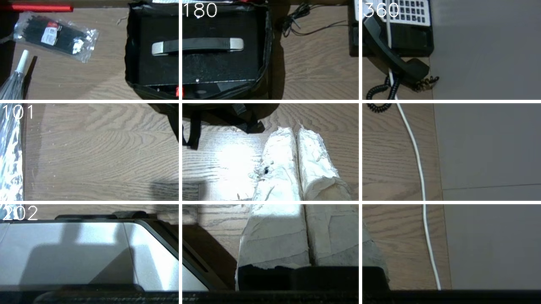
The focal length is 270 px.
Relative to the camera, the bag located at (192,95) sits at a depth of 23.3 inches.
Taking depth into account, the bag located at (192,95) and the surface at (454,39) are 24.3 inches apart.
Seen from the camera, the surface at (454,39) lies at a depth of 24.7 inches.
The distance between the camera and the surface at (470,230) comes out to 22.8 inches.
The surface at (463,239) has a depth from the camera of 23.7 inches.
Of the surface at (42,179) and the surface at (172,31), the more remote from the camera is the surface at (42,179).
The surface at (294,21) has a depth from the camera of 30.1 inches.
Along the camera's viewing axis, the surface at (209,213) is 26.8 inches out.
